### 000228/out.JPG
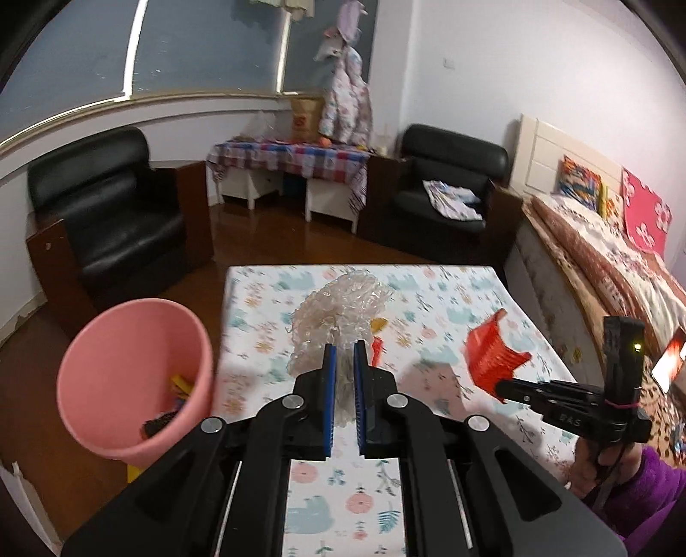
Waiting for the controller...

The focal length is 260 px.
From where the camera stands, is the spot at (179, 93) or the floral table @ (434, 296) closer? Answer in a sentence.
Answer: Pretty sure it's the floral table @ (434, 296).
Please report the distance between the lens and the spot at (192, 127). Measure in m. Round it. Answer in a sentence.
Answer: Its depth is about 1.5 m.
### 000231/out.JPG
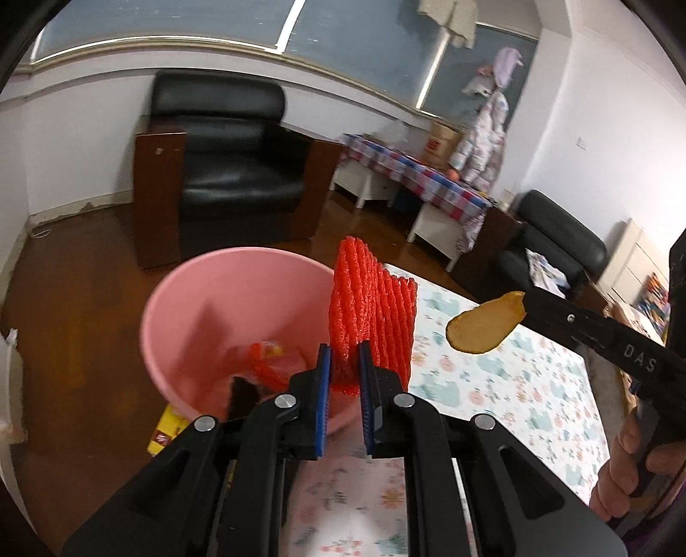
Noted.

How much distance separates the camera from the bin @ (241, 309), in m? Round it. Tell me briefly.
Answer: 0.3 m, roughly.
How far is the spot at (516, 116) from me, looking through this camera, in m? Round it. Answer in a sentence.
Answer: The depth is 1.4 m.
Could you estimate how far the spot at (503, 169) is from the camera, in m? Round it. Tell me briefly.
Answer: 1.6 m from the camera.
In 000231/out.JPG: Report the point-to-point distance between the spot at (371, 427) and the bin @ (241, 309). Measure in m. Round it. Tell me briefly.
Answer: Straight line: 0.3 m.
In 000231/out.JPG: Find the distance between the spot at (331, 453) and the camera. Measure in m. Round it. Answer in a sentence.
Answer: It's 0.2 m away.
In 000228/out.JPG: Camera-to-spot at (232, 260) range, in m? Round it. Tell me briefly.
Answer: Roughly 1.3 m from the viewpoint.
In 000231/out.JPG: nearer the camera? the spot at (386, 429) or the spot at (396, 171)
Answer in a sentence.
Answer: That would be the spot at (386, 429).
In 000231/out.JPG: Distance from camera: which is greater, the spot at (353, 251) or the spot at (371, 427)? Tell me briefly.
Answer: the spot at (353, 251)
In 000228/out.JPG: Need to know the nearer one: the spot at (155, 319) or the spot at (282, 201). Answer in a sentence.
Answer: The spot at (155, 319) is the nearer one.
